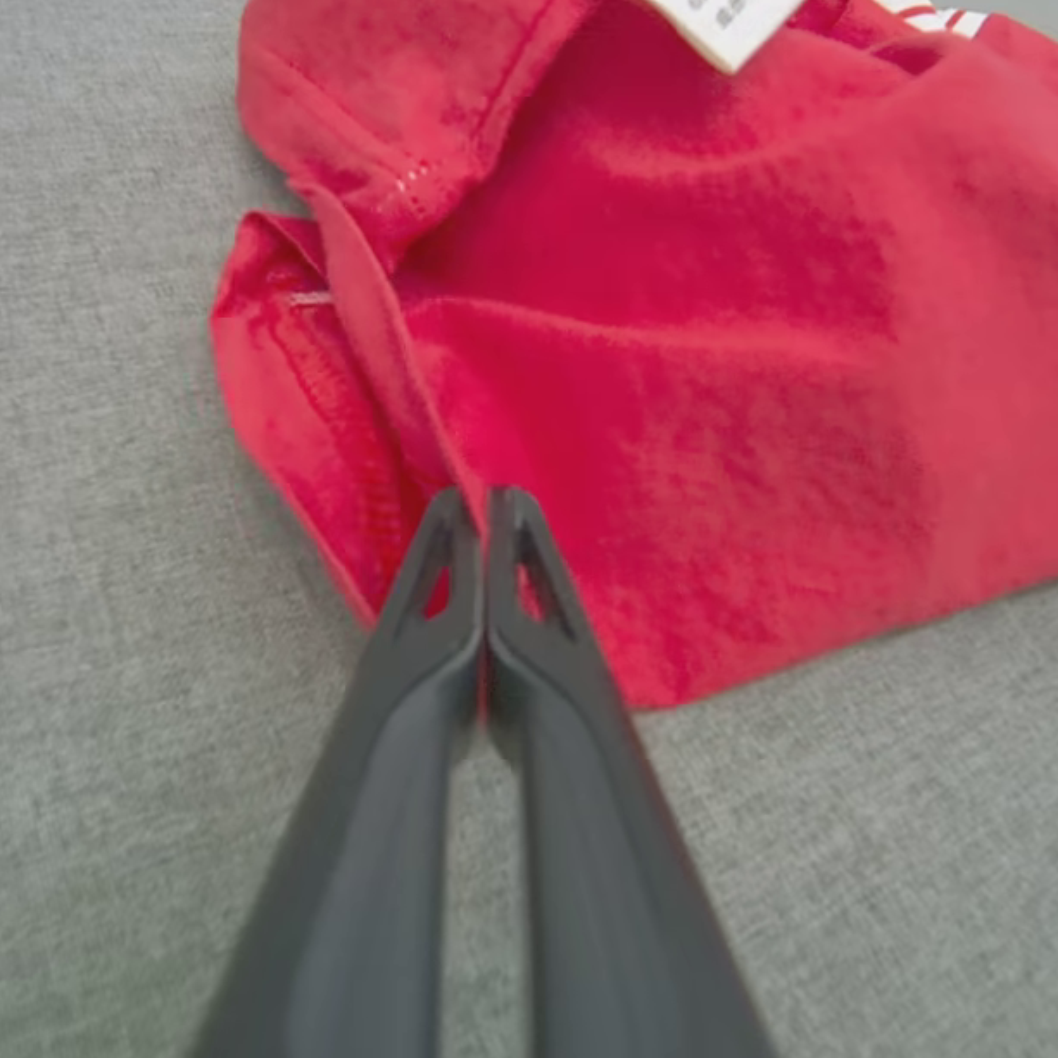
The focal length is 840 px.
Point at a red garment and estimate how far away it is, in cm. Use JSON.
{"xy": [896, 318], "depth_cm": 12.5}
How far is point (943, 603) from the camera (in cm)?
13.8
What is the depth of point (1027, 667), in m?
0.150
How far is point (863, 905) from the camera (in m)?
0.119
